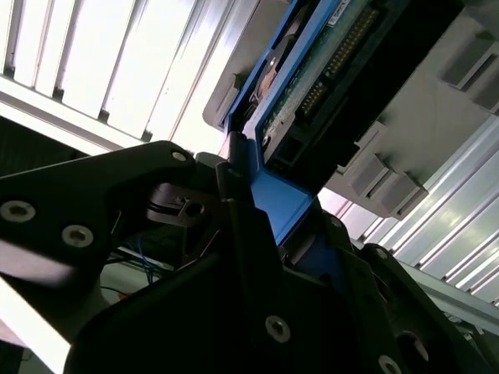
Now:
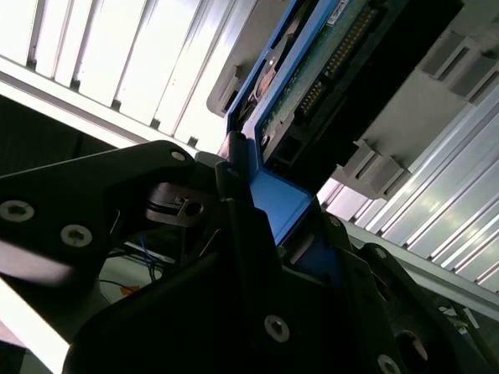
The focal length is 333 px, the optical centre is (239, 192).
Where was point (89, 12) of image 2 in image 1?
[71, 14]
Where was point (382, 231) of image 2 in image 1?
[394, 250]
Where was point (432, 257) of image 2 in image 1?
[446, 278]
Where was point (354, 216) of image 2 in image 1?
[363, 234]
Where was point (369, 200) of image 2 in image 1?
[380, 218]
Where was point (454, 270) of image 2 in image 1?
[469, 291]
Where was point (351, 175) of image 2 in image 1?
[362, 194]
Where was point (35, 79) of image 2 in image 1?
[14, 88]
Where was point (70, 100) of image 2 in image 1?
[52, 111]
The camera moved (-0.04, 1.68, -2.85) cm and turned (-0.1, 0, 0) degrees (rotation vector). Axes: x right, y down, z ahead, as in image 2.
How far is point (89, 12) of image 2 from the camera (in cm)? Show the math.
In image 1: (71, 14)
Lens distortion: small
Without the rotation = (71, 14) rotated by (0.1, 0, 0) degrees = (71, 13)
Disparity in x = 71 − 89 = -18 px
Pixels from centre = 71 − 239 = -168 px
Depth = (focal length × move right − pixels from centre × move ahead) ÷ disparity = (333 × (-0.04) − (-168) × (-2.85)) ÷ (-18) = (-13.32 − 478.8) ÷ (-18) = -492.12 ÷ (-18) = 27.3 cm
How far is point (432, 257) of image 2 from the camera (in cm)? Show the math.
In image 1: (446, 278)
Lens distortion: small
Without the rotation = (446, 278) rotated by (0.1, 0, 0) degrees = (446, 277)
Disparity in y = 277 − 257 = 20 px
Pixels from centre = 277 − 192 = 85 px
Depth = (focal length × move down − pixels from centre × move ahead) ÷ disparity = (333 × 1.68 − 85 × (-2.85)) ÷ 20 = (559.44 − (-242.25)) ÷ 20 = 801.69 ÷ 20 = 40.1 cm
